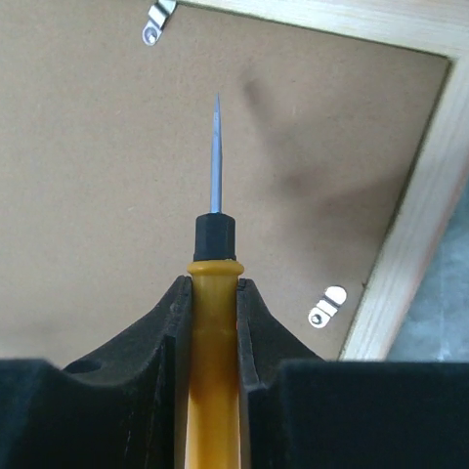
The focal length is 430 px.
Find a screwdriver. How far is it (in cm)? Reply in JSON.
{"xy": [215, 268], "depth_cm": 12.7}
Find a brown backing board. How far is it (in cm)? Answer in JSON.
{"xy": [65, 109], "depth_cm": 21.7}
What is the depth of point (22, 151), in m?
0.247
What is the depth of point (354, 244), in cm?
17.0
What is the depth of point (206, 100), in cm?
17.7
